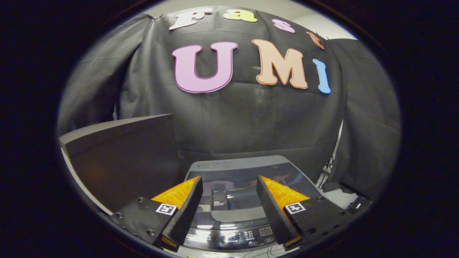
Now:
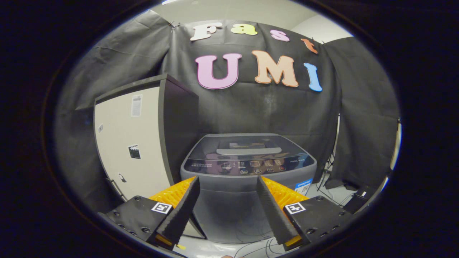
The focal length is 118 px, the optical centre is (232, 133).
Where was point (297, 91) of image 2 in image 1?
[305, 94]
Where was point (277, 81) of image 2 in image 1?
[284, 81]
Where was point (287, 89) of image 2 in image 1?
[295, 91]
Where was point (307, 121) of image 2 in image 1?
[314, 131]
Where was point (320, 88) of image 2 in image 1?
[329, 90]
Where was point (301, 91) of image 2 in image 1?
[309, 94]
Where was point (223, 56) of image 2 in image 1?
[212, 45]
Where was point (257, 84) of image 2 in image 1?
[259, 85]
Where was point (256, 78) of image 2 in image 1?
[257, 77]
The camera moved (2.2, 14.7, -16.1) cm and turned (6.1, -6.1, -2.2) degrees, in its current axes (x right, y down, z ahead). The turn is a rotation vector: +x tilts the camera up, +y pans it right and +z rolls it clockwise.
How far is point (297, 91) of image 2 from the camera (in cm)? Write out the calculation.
In image 1: (305, 94)
Lens distortion: too large to triangulate
Depth by eye ≈ 62.1 cm
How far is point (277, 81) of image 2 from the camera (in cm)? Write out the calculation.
In image 1: (284, 81)
Lens distortion: too large to triangulate
Depth by eye ≈ 60.3 cm
